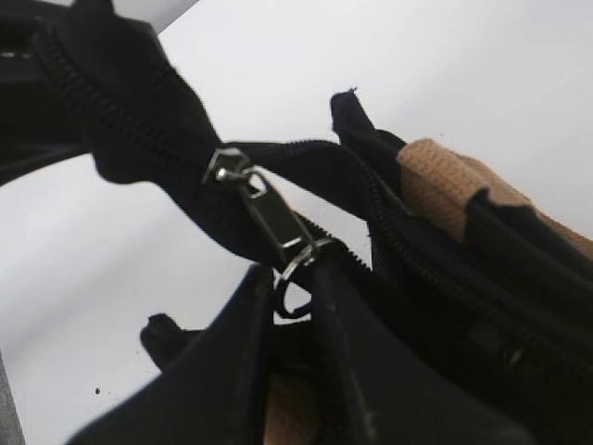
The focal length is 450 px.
What's the depth to the spot at pixel x=536, y=119? -> about 32.0 centimetres
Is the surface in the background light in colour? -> Yes, the background surface is pale and whitish.
Say the depth of the spot at pixel x=3, y=314. -> about 43.2 centimetres
Is it the spot at pixel x=58, y=248 or the point at x=270, y=218 that's closer to the camera? -> the point at x=270, y=218
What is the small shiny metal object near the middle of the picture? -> It is a metal zipper pull.
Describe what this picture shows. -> A close-up shows black fabric with a metal zip pull, some tan material and dark gripper parts against a pale surface.
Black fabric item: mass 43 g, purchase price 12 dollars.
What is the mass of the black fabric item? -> The black fabric item has a mass of 43 g.
